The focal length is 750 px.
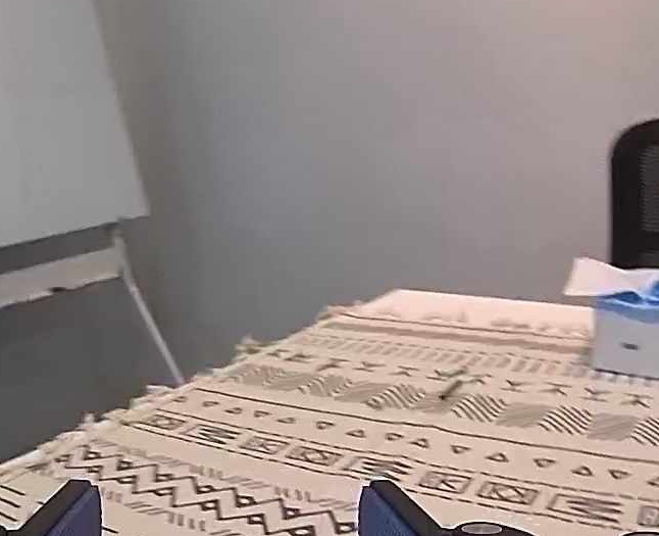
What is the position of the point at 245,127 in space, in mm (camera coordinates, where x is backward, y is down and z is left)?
(-2458, -465, 270)

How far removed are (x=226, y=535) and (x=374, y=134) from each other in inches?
71.79

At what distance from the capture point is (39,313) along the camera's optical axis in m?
2.216

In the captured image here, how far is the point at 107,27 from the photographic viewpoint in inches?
103.06

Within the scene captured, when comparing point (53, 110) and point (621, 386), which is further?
point (53, 110)

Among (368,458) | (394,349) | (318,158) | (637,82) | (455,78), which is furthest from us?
(318,158)

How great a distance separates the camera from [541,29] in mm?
1906

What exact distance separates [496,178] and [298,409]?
1449mm

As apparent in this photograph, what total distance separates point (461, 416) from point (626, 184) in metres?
0.579

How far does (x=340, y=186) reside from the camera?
2.299 metres

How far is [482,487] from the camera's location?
53.9cm

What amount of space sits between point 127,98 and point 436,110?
48.06 inches

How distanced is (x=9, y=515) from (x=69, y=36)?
2135 millimetres

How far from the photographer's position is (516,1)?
6.342ft

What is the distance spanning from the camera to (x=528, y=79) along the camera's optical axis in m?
1.946

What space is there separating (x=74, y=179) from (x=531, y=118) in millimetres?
1378

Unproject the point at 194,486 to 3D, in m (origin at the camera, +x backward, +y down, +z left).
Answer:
(-0.571, 0.171, 0.104)

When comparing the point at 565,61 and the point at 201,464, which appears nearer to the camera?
the point at 201,464

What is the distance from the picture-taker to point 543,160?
6.406 ft

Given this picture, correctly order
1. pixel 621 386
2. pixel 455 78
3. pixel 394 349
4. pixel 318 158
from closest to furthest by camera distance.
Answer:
pixel 621 386, pixel 394 349, pixel 455 78, pixel 318 158

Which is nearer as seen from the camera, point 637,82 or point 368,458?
point 368,458

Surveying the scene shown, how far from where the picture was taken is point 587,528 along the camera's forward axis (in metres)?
0.466

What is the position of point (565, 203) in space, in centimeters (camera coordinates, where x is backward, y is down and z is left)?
(-193.6, -17.5, -62.7)
